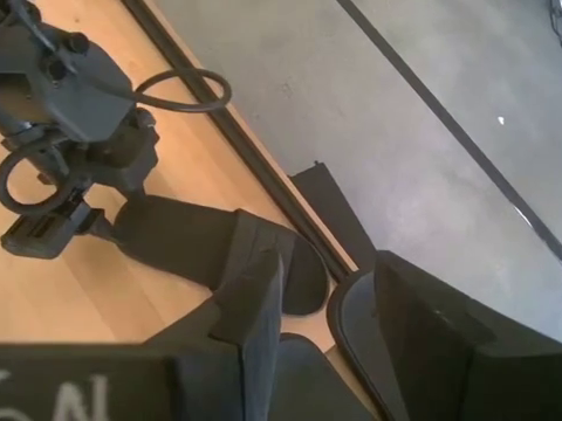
Is it the case that pixel (210, 66) is closer to the camera than pixel (131, 216)? Return a boolean. Answer: false
If you stretched a string from pixel (274, 16) straight to pixel (548, 138), how long would it be? Give it in feet. Answer: About 4.9 feet apart.
Pixel (548, 138) nearer to the lens than pixel (197, 275)? Return a boolean. Answer: false
For this image, is the camera closer to pixel (536, 82) or not, when compared with pixel (274, 16)? Return a boolean. Answer: false
